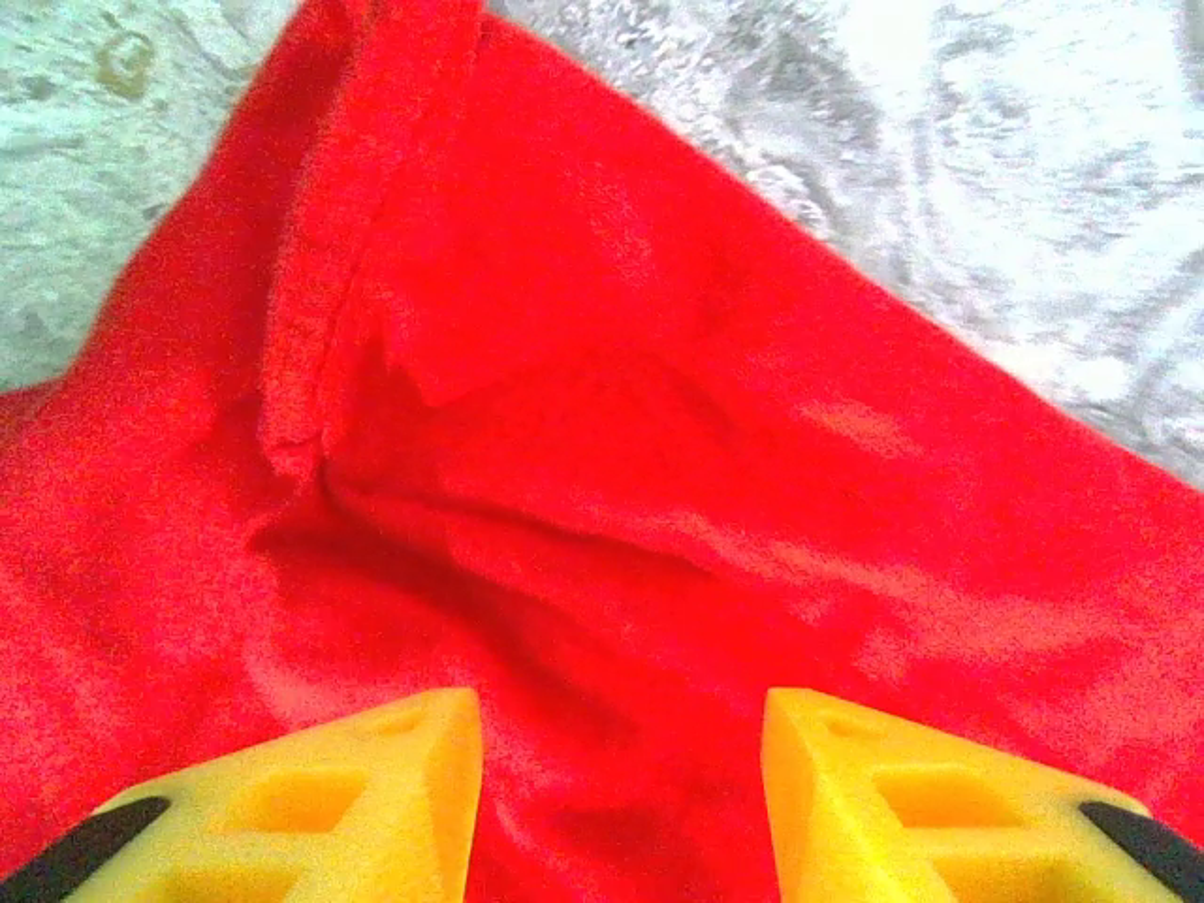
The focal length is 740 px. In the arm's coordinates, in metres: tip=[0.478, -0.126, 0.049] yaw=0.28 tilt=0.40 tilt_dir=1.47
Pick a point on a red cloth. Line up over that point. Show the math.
Red cloth: pixel (465, 390)
Going straight down, the gripper lands at: (599, 666)
Error right in the image ≈ -0.019 m
Error up in the image ≈ 0.043 m
Image right, in the arm's axes = (cos(yaw), sin(yaw)) = (cos(0.28), sin(0.28)) = (0.961, 0.276)
Image up, in the arm's axes = (-sin(yaw), cos(yaw)) = (-0.276, 0.961)
Move = error right * image right + error up * image up = -0.019 * (0.961, 0.276) + 0.043 * (-0.276, 0.961) = (-0.030, 0.036) m
Goal = tip + move = (0.478, -0.126) + (-0.030, 0.036) = (0.448, -0.090) m
Length of the move = sqrt((-0.030)^2 + 0.036^2) = 0.047 m
Lined up before moving (within 0.02 m)? 0.047 >= 0.02, so no
